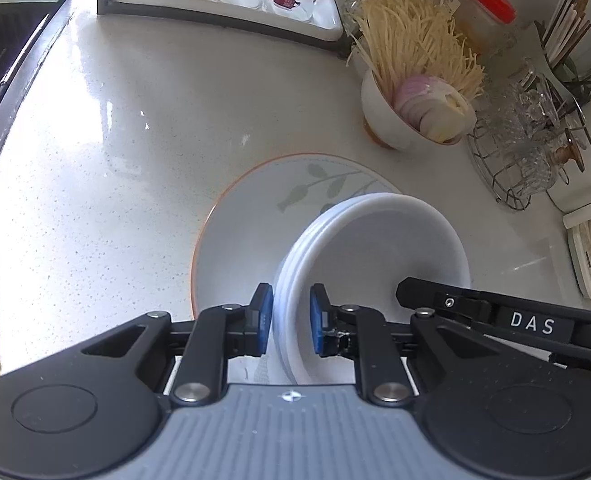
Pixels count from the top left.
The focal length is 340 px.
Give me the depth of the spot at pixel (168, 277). 8.5 in
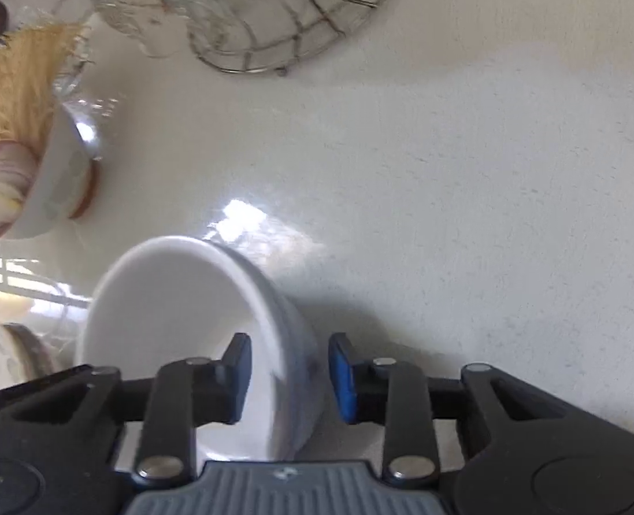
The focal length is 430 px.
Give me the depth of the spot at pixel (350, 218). 7.6 in
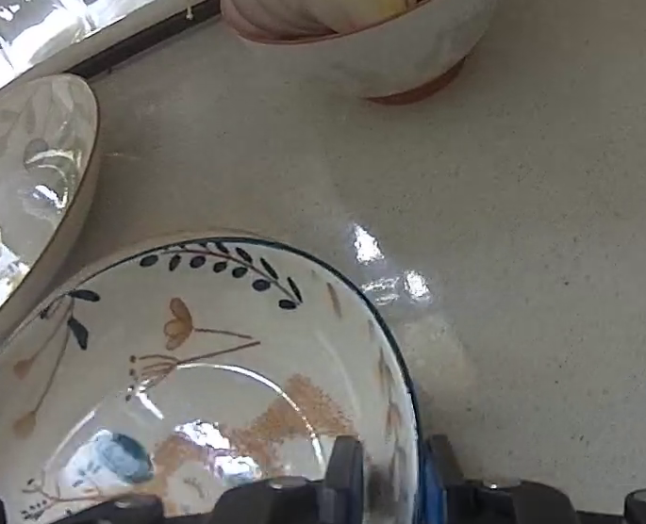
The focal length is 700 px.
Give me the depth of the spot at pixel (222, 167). 12.3 in
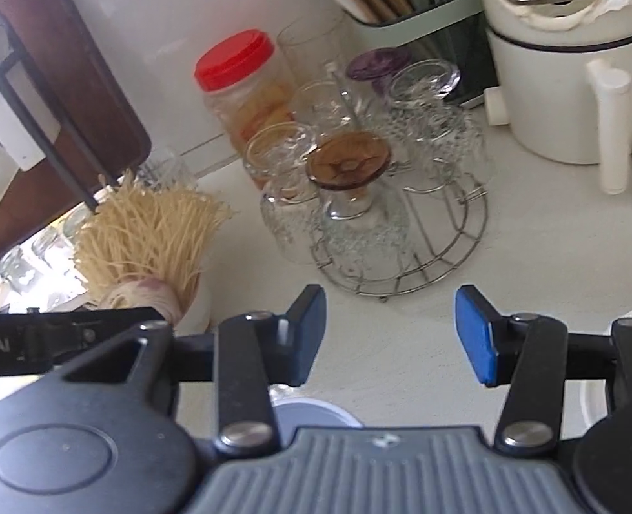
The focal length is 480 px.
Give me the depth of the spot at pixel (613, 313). 11.7 in
